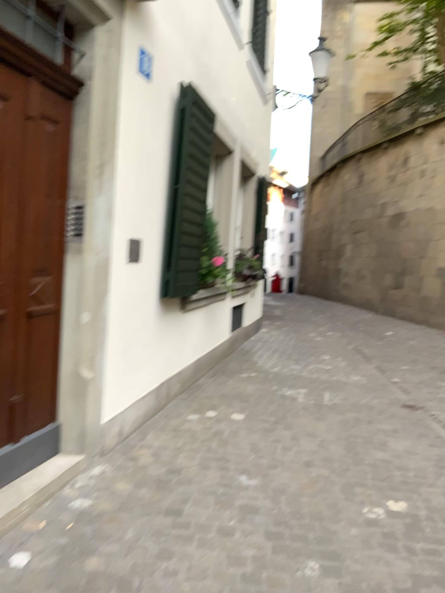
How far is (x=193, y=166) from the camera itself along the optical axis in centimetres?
384

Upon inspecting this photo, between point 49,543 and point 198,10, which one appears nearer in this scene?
point 49,543

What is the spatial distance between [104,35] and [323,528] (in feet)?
8.89

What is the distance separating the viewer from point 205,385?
461cm

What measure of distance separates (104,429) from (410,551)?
1.72m

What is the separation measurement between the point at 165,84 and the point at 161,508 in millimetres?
2594

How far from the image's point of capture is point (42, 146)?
2.51 metres

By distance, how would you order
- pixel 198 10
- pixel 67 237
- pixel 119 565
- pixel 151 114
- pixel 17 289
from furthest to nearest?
pixel 198 10 → pixel 151 114 → pixel 67 237 → pixel 17 289 → pixel 119 565

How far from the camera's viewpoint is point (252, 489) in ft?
9.27

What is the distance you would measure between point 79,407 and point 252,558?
125 cm

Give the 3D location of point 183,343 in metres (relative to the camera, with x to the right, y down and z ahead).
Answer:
(-0.31, 0.37, 4.18)

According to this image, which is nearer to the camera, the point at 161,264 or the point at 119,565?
the point at 119,565

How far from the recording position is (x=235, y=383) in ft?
15.8

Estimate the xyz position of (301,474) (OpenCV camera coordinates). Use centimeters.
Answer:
(46, 102, 307)

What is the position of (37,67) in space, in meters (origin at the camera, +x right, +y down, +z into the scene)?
(-0.82, -1.02, 2.34)

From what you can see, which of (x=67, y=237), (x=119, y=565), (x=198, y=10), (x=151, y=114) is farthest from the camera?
(x=198, y=10)

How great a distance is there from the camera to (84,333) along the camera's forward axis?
291 centimetres

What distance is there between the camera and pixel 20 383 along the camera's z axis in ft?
8.09

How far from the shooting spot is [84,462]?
8.85 ft

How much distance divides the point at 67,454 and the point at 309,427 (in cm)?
176

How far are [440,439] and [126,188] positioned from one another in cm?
264

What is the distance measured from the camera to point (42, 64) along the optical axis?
7.75 feet
